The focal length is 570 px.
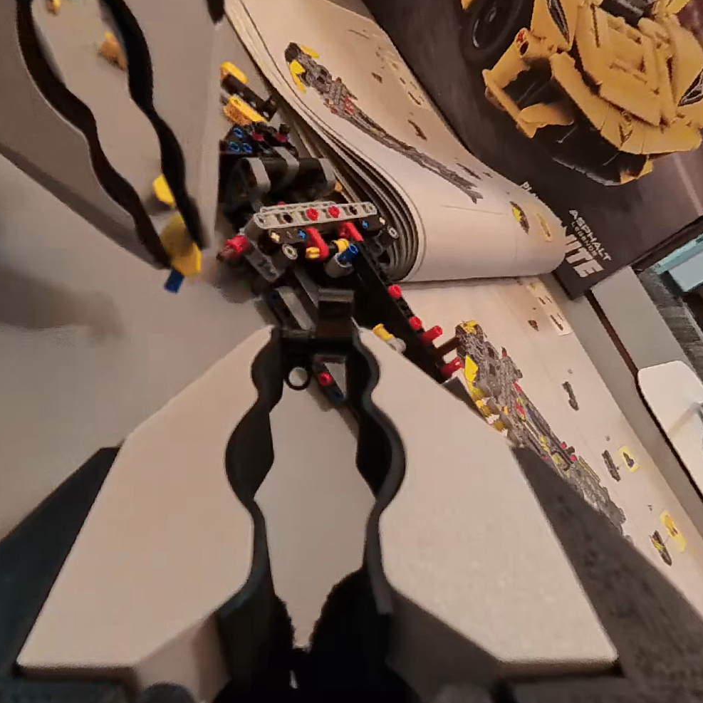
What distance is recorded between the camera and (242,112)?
0.987 feet

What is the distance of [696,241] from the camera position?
3.604 metres

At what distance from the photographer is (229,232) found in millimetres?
257

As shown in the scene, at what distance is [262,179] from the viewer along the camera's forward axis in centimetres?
24.5

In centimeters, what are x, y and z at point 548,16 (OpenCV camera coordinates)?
(14.4, -24.3, 45.2)

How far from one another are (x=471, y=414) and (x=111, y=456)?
0.062m

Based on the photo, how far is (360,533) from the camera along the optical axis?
213 mm

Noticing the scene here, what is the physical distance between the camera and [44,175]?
0.492 feet

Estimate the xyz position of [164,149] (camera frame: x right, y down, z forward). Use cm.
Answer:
(-5.3, -5.6, 16.5)

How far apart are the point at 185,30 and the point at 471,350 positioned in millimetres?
227

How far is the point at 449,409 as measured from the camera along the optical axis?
4.10 inches

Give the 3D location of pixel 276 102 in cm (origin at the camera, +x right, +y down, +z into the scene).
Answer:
(-4.4, -14.1, 34.0)

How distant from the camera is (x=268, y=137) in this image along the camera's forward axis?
27.0 cm

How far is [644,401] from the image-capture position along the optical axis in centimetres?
47.6
